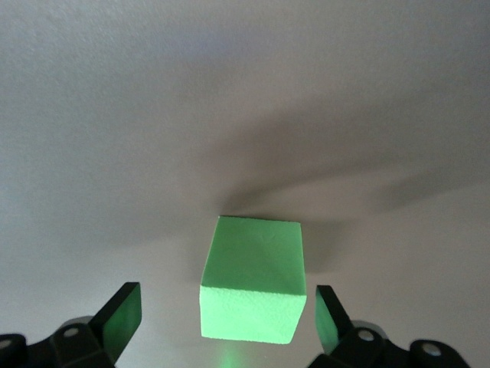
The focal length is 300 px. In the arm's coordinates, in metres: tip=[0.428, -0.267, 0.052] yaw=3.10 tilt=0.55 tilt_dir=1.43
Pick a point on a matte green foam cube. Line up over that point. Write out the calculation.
Matte green foam cube: pixel (253, 294)
Going straight down, the gripper lands at: (230, 285)
Error right in the image ≈ 0.013 m
Error up in the image ≈ 0.000 m
Image right, in the arm's axes = (cos(yaw), sin(yaw)) = (cos(3.10), sin(3.10)) = (-0.999, 0.042)
Image up, in the arm's axes = (-sin(yaw), cos(yaw)) = (-0.042, -0.999)
Move = error right × image right + error up × image up = 0.013 × (-0.999, 0.042) + 0.000 × (-0.042, -0.999) = (-0.013, 0.001) m
New position = tip + move = (0.428, -0.267) + (-0.013, 0.001) = (0.415, -0.266) m
Length of the move = √((-0.013)² + 0.001²) = 0.013 m
Lined up before the move (within 0.02 m)? 0.013 < 0.02, so yes
